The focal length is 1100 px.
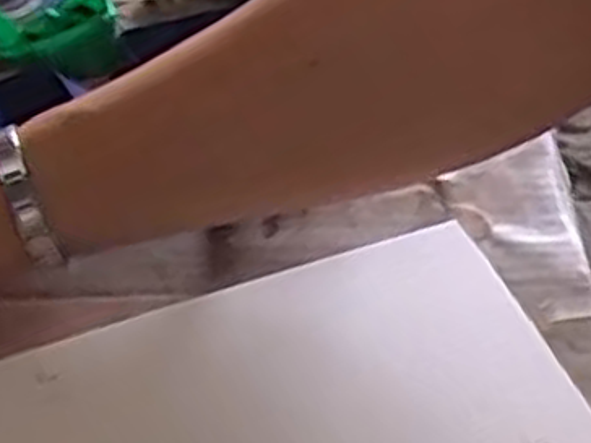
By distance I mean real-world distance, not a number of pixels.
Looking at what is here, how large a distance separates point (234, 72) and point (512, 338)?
12.6 cm

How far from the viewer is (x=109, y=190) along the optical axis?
0.34 meters

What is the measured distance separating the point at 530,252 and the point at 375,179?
0.08 meters

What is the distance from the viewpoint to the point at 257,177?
0.35 metres

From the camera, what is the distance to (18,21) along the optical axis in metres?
0.47

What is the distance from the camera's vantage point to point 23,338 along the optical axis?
1.243 feet

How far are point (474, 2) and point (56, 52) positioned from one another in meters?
0.19

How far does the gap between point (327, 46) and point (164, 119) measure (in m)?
0.05

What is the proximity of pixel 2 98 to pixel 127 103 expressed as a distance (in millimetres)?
96

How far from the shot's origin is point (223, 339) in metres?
0.37

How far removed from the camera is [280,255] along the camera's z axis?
1.329 feet

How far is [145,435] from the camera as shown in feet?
1.14

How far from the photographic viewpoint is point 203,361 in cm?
36.4

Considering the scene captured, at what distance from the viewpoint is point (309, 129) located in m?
0.34

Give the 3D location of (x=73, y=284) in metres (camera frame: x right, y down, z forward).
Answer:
(-0.079, 0.022, 0.388)

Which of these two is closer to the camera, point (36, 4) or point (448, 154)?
point (448, 154)

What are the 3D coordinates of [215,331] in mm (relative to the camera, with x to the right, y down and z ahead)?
(-27, 37, 371)

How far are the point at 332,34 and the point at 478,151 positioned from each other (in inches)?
2.44

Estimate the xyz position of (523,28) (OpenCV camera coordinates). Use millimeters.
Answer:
(66, -56, 333)
